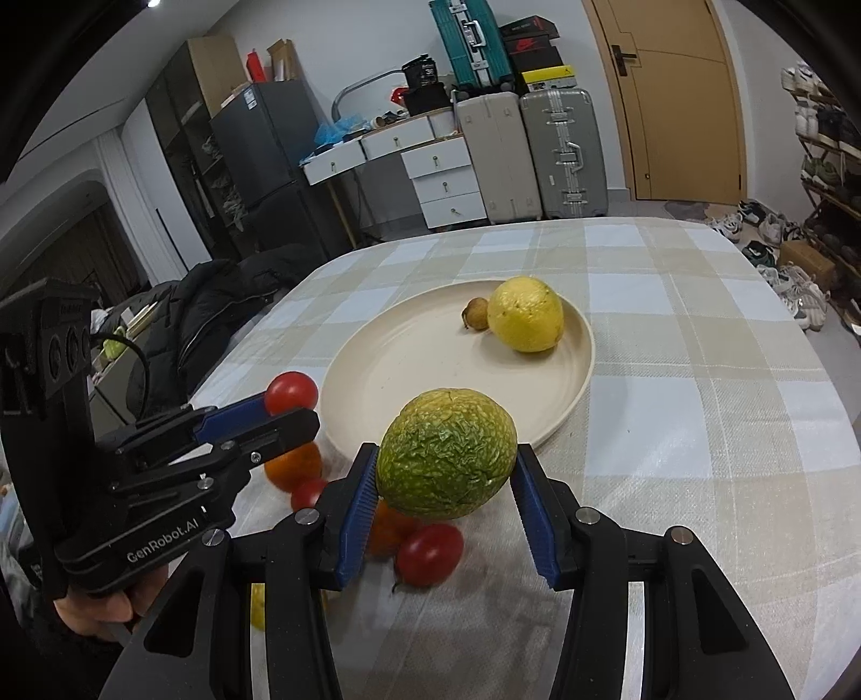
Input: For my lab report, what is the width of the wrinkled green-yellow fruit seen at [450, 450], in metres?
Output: 0.046 metres
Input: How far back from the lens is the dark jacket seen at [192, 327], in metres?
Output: 0.654 metres
